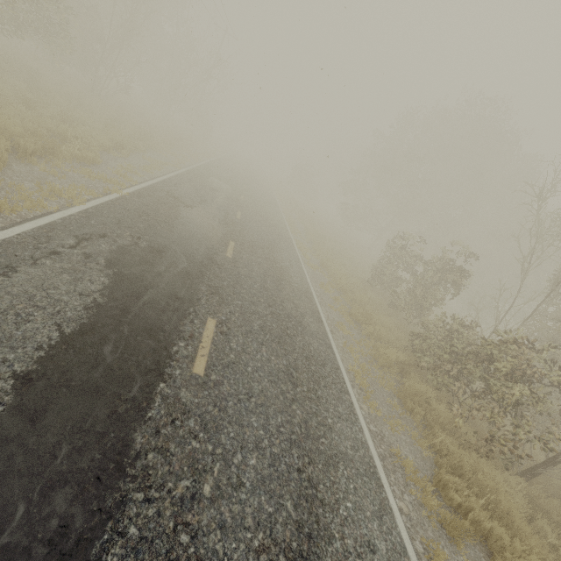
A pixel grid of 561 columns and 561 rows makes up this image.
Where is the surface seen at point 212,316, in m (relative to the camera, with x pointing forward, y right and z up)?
(5.69, -1.38, -0.72)

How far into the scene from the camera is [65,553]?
2133mm

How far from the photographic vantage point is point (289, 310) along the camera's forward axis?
8094mm

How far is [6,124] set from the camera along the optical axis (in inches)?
271

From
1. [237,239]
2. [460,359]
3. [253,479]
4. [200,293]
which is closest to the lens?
[253,479]

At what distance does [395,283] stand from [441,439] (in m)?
11.3

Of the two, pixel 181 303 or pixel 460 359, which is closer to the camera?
pixel 181 303

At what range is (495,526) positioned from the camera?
517 centimetres

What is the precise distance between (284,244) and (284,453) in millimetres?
11218

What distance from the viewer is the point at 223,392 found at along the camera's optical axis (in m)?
4.25

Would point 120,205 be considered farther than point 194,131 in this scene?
No

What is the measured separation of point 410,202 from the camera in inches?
1156

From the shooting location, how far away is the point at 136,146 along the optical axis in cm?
1403

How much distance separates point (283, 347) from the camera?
20.6 feet

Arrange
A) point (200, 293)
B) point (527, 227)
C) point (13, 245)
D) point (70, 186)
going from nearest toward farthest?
point (13, 245)
point (200, 293)
point (70, 186)
point (527, 227)

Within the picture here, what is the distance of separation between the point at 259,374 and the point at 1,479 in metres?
3.34

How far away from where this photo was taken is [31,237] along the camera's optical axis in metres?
4.82

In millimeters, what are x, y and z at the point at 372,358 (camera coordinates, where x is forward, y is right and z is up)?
(9164, 2993, -2563)

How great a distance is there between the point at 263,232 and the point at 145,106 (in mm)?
25853

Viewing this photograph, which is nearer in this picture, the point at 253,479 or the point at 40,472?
the point at 40,472

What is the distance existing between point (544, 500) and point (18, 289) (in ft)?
39.1
